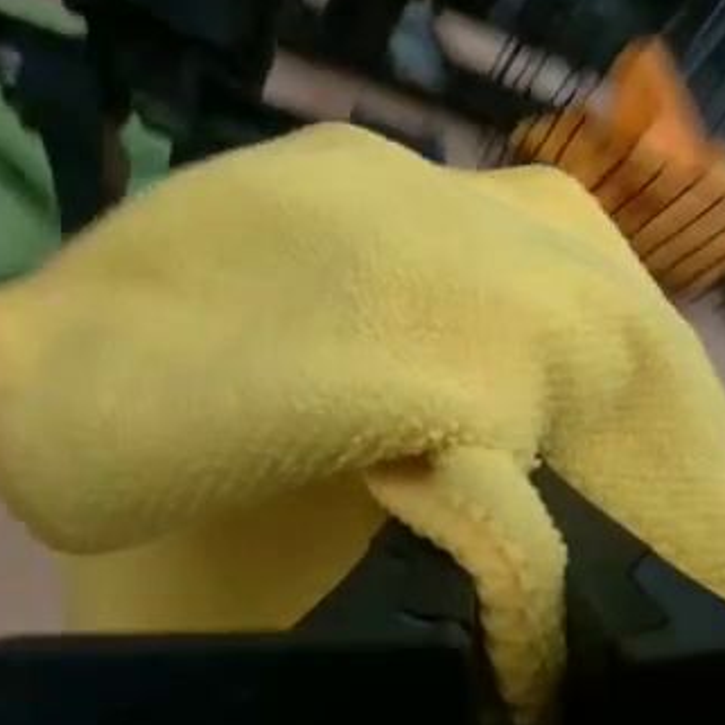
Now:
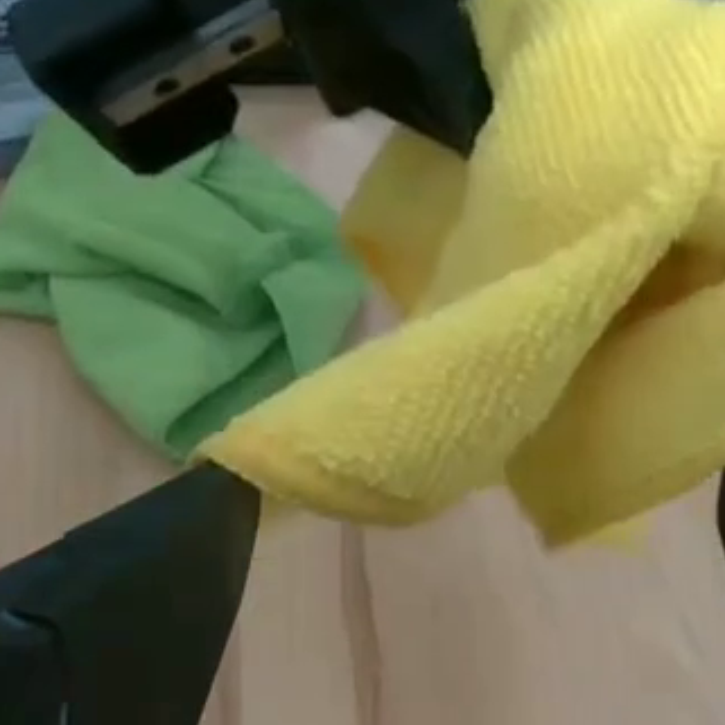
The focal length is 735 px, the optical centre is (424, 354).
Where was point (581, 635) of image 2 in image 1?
hidden
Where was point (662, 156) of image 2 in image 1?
moved
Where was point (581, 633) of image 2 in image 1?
hidden
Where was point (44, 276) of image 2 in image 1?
out of view
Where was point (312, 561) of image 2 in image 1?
hidden
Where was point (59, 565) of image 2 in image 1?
on the gripper
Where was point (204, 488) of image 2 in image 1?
on the gripper
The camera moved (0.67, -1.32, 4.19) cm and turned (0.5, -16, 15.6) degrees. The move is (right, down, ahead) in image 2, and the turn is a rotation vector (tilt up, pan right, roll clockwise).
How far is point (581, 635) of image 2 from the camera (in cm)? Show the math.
Same point in image 1: hidden, so can't triangulate
Depth ≈ 27.0 cm
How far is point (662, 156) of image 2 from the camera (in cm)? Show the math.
Same point in image 1: it moved, so can't triangulate
Depth ≈ 9.7 cm
